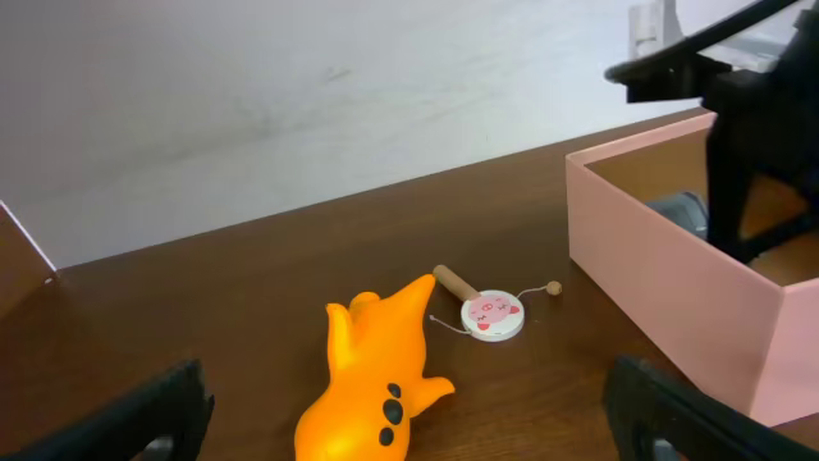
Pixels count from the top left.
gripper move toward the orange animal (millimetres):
left by 29, then down by 109, then forward by 76
